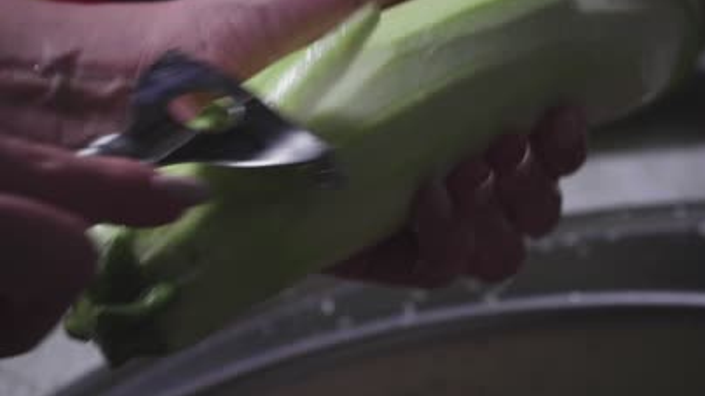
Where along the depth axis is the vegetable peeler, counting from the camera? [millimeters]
583
